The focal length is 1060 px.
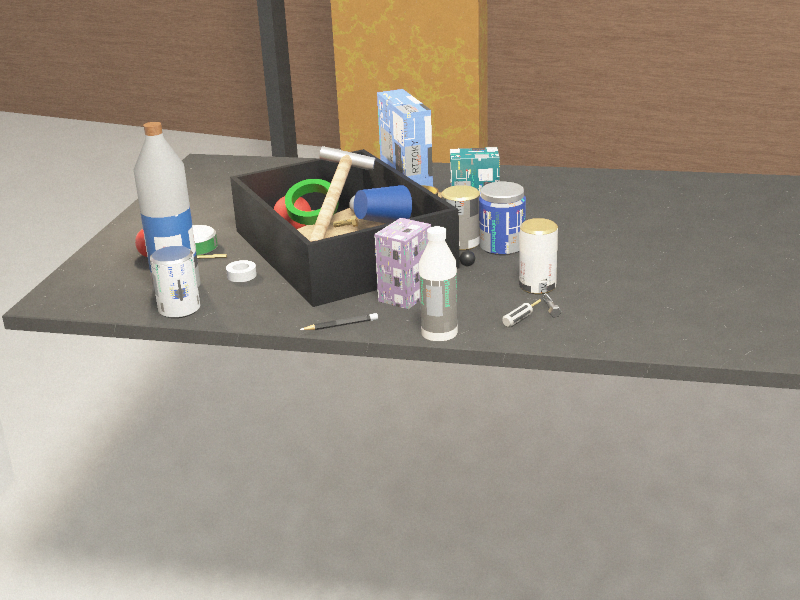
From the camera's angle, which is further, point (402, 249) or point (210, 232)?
point (210, 232)

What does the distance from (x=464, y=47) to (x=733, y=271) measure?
2.074m

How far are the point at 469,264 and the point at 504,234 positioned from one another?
0.302 feet

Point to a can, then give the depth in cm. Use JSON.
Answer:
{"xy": [175, 281], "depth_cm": 182.7}

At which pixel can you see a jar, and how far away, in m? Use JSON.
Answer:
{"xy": [501, 217], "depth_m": 1.999}

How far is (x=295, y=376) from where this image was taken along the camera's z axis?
11.140ft

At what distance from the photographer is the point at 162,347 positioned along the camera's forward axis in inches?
141.76

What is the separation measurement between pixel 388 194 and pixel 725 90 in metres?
2.915

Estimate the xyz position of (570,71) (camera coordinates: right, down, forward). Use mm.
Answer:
(754, -1010, 4697)

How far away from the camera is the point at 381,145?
2.299 m

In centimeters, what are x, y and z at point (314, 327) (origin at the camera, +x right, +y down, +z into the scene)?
(-14.5, 4.7, 179.7)

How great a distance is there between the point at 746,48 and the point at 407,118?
271.5 centimetres

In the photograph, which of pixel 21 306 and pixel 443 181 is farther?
pixel 443 181

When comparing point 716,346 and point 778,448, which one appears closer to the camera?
point 716,346

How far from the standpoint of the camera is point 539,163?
16.240ft

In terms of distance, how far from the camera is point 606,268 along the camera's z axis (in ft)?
6.468

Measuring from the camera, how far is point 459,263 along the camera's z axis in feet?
6.540

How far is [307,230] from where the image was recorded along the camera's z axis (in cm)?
204.0

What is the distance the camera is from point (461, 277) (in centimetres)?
196.2
